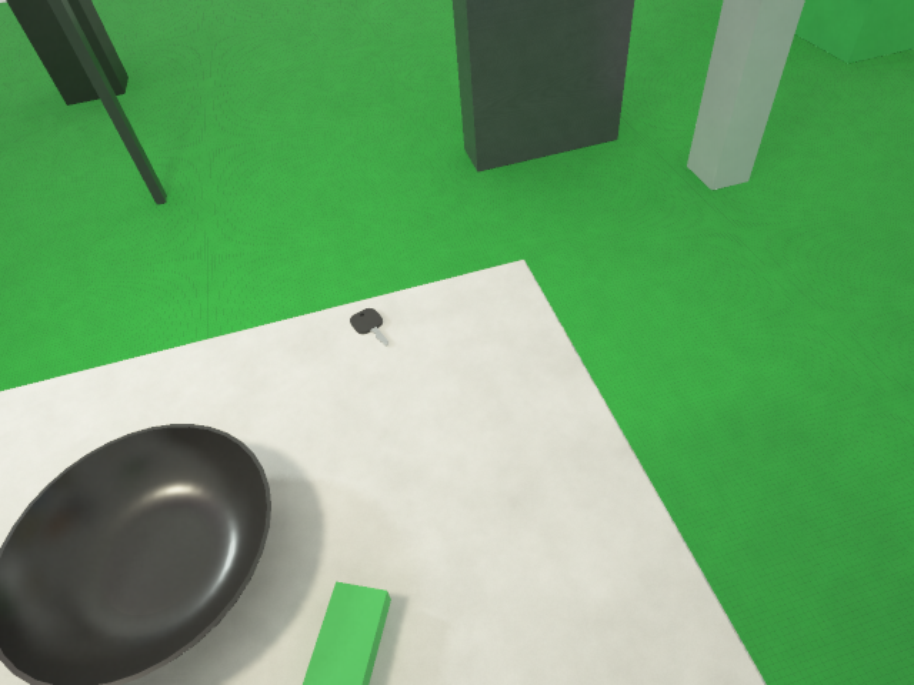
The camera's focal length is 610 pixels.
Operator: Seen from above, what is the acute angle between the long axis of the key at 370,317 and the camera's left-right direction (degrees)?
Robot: 56
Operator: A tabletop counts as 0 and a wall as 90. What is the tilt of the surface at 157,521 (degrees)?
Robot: 0
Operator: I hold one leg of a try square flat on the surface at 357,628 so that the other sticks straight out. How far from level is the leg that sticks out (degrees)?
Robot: 90
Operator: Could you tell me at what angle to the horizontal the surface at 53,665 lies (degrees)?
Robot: 50
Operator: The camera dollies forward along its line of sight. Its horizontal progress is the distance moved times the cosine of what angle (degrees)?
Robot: 48
